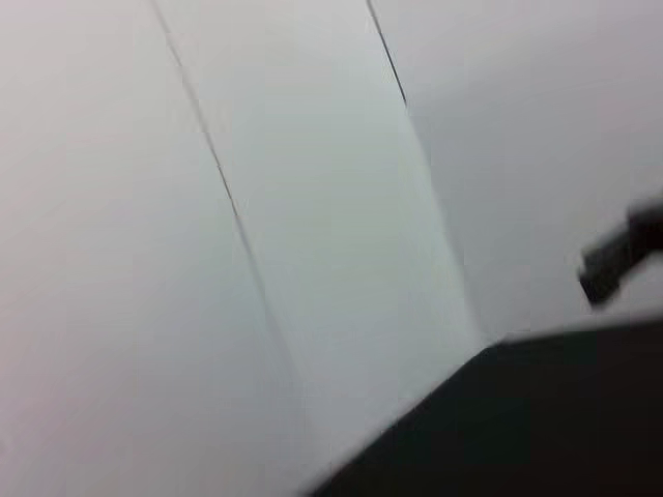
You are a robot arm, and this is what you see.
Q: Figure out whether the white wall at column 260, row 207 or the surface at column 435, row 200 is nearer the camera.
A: white wall at column 260, row 207
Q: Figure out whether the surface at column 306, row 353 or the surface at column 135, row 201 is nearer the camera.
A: surface at column 135, row 201
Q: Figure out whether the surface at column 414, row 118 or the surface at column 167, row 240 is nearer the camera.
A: surface at column 167, row 240
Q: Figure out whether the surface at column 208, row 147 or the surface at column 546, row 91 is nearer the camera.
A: surface at column 208, row 147
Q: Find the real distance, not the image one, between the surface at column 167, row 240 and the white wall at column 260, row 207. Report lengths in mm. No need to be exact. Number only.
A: 133
